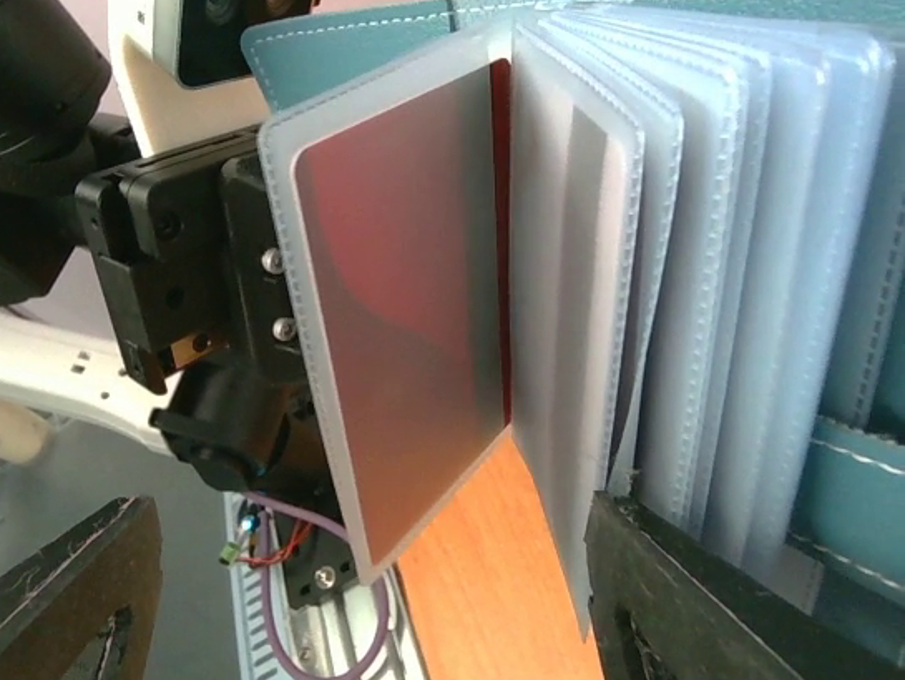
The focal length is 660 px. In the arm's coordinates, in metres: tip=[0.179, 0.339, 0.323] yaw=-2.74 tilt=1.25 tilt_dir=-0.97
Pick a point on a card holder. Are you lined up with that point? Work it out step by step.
Card holder: pixel (560, 117)
Spot straight below the gripper: below the picture
Error right in the picture ≈ 0.045 m
Error up in the picture ≈ 0.046 m
Picture right, in the arm's axes = (cos(yaw), sin(yaw)) = (cos(-2.74), sin(-2.74)) = (-0.920, -0.391)
Picture up, in the arm's axes = (-sin(yaw), cos(yaw)) = (0.391, -0.920)
Move = error right * picture right + error up * picture up = 0.045 * (-0.920, -0.391) + 0.046 * (0.391, -0.920) = (-0.023, -0.060) m
New position = tip + move = (0.179, 0.339) + (-0.023, -0.060) = (0.156, 0.279) m
Distance to move = sqrt((-0.023)^2 + (-0.060)^2) = 0.064 m
Lined up (within 0.02 m)? 0.064 >= 0.02, so no
